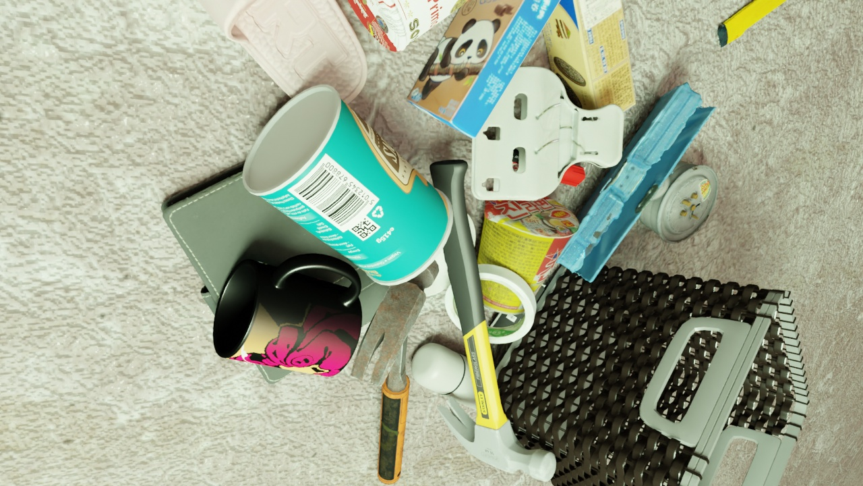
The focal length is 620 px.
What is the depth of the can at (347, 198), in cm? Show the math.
Edges: (265, 125), (442, 250)
Real span ≈ 17.6 cm
Span in pixels = √((442 - 265)² + (250 - 125)²) = 217 px
Depth = focal length × real span / span in pixels = 620 × 17.6 / 217 = 50.3 cm
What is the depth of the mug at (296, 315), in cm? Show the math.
Edges: (214, 317), (361, 317)
Real span ≈ 12.5 cm
Span in pixels = 361 - 214 = 147 px
Depth = focal length × real span / span in pixels = 620 × 12.5 / 147 = 52.7 cm
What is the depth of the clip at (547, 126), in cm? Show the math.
Edges: (472, 139), (623, 139)
Real span ≈ 14.7 cm
Span in pixels = 623 - 472 = 151 px
Depth = focal length × real span / span in pixels = 620 × 14.7 / 151 = 60.4 cm
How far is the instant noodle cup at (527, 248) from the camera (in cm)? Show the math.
Edges: (516, 201), (516, 314)
Real span ≈ 12.1 cm
Span in pixels = 314 - 201 = 113 px
Depth = focal length × real span / span in pixels = 620 × 12.1 / 113 = 66.4 cm
